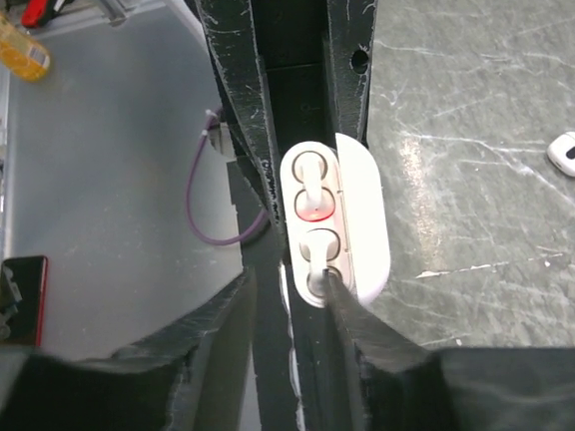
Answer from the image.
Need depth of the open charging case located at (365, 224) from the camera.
about 147 mm
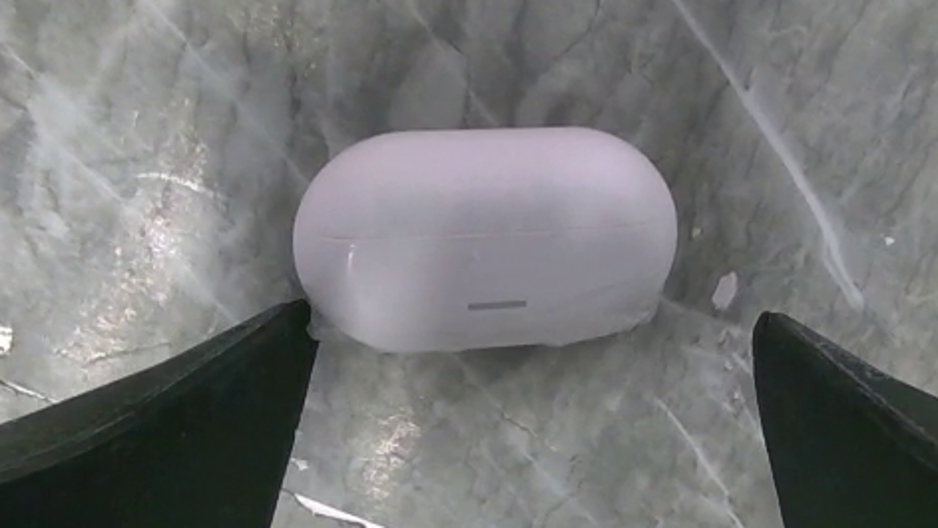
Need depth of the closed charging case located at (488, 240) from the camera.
about 131 mm
